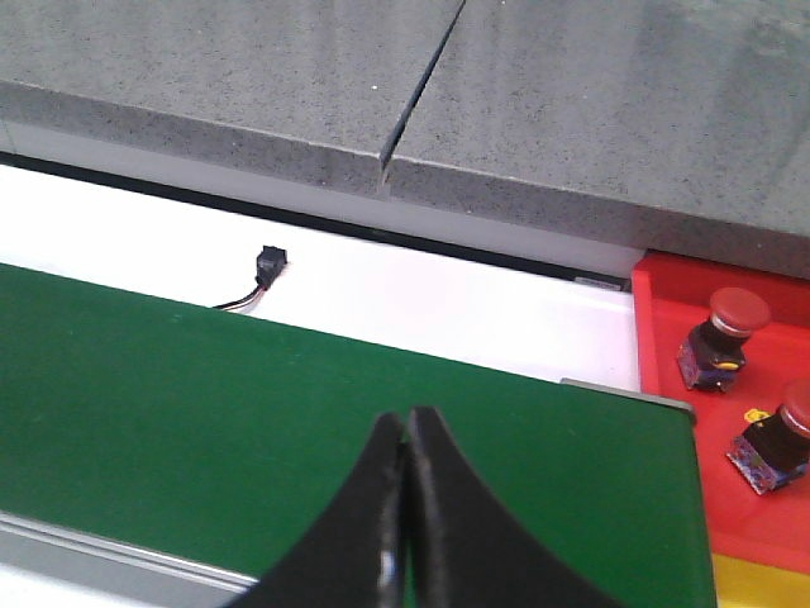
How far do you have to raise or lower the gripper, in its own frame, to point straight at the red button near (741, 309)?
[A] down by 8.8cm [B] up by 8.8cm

[A] down by 8.8cm

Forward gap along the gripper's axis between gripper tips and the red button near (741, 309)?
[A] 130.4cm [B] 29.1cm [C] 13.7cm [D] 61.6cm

[B] 29.1cm

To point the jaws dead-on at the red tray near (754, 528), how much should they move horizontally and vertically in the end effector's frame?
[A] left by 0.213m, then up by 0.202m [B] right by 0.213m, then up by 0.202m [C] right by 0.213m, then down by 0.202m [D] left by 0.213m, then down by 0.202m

[C] right by 0.213m, then down by 0.202m

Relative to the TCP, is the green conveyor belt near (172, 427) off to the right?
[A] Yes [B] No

[B] No

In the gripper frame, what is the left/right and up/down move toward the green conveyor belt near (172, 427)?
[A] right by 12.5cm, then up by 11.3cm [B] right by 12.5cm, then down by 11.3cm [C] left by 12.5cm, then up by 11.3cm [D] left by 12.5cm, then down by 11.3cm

[D] left by 12.5cm, then down by 11.3cm

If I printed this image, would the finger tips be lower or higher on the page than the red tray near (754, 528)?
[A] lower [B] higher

[B] higher

